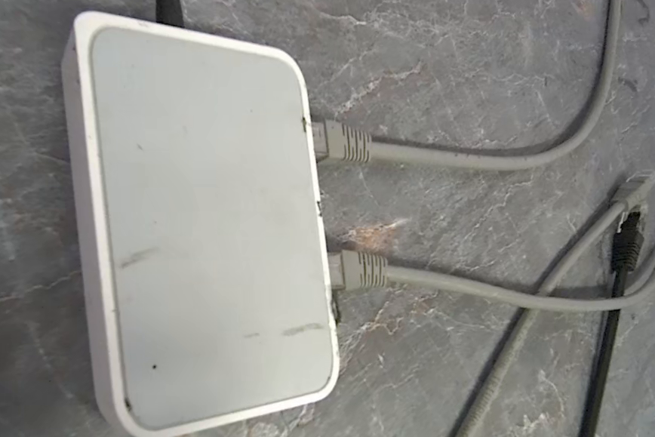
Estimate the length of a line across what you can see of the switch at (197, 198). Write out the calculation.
Real size ≈ 10.3 cm
Endpoints: (180, 30), (222, 425)
Apparent size = sqrt((222 - 180)^2 + (425 - 30)^2) = 397 px
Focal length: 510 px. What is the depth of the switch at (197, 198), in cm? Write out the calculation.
Depth = focal length * real size / apparent size = 510 * 10.3 / 397 = 13.2 cm
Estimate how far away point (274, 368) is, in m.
0.150
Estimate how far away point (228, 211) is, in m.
0.146
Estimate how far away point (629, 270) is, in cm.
30.4
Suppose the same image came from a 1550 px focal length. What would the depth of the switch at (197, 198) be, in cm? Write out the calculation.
Depth = focal length * real size / apparent size = 1550 * 10.3 / 397 = 40.2 cm
